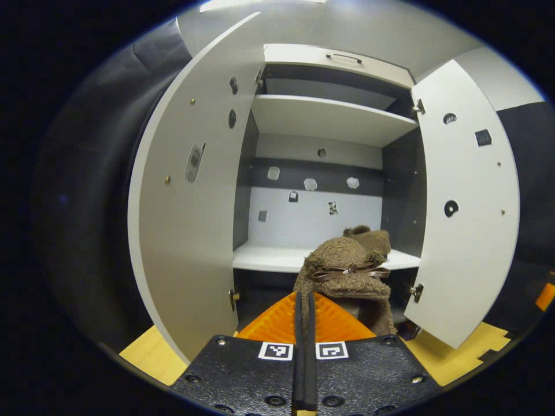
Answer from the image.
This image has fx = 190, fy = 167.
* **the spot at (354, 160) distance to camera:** 61.9 centimeters
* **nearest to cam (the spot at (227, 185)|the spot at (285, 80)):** The spot at (227, 185)
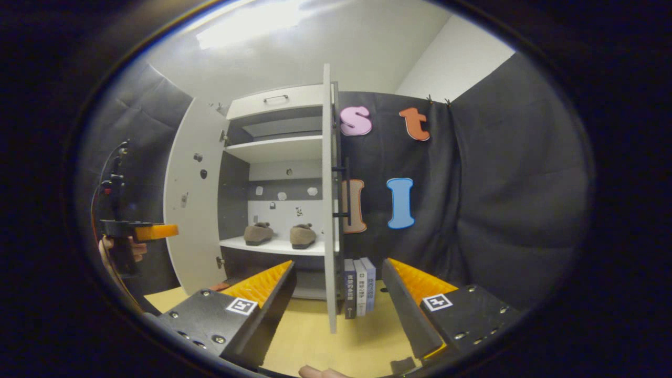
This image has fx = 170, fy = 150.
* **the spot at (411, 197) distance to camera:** 90.7 centimeters
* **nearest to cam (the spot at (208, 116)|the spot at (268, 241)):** The spot at (208, 116)
